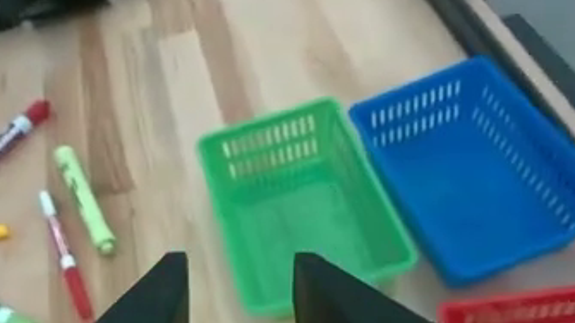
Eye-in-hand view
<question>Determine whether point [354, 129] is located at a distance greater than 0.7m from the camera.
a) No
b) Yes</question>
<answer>a) No</answer>
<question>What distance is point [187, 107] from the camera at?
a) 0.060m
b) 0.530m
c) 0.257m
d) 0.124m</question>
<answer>b) 0.530m</answer>
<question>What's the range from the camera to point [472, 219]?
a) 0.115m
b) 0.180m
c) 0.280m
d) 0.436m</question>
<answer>d) 0.436m</answer>
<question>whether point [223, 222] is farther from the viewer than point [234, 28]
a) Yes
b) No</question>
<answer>b) No</answer>
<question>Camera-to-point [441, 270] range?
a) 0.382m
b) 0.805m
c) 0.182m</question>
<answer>a) 0.382m</answer>
